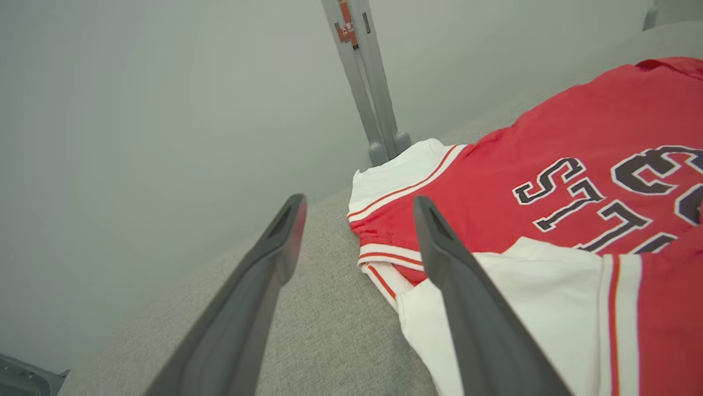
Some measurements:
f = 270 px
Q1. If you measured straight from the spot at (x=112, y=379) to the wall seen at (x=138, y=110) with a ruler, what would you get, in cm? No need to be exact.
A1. Somewhere around 40 cm.

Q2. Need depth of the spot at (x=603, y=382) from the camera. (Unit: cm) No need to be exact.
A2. 13 cm.

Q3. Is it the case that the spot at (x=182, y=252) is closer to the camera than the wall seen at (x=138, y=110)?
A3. no

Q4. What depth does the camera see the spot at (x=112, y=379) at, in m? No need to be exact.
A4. The depth is 0.24 m.

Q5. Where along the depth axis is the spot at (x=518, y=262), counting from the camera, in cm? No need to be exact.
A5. About 17 cm from the camera.

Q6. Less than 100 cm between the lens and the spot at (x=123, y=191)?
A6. yes

